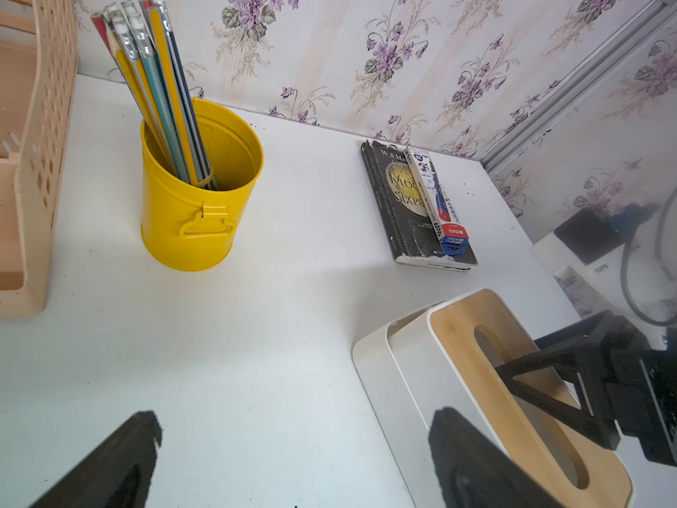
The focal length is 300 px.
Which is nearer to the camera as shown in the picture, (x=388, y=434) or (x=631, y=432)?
(x=631, y=432)

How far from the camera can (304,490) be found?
0.247 meters

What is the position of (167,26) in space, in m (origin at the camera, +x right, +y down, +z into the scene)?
(-0.102, -0.127, 0.168)

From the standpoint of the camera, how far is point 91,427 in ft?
0.631

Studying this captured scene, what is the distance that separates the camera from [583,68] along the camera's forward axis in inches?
26.40

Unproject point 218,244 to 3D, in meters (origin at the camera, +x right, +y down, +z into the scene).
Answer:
(-0.109, -0.008, 0.263)

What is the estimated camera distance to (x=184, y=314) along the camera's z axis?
261 mm

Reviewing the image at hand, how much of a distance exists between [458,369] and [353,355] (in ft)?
0.376

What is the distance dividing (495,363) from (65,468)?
32.7 centimetres

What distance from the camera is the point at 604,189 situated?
0.685 metres

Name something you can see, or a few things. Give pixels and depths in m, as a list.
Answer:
- dark book [410,218]: 0.483 m
- narrow card packet [435,200]: 0.512 m

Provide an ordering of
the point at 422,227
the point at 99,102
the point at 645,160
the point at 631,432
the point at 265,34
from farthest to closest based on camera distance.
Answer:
the point at 645,160, the point at 422,227, the point at 265,34, the point at 99,102, the point at 631,432

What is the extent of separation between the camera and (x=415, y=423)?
0.908ft

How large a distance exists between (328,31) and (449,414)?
485 millimetres

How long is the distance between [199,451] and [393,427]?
0.174 meters

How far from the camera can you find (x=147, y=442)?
8.3 centimetres

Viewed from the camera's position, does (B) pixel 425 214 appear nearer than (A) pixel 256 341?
No

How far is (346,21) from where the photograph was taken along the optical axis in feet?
1.430
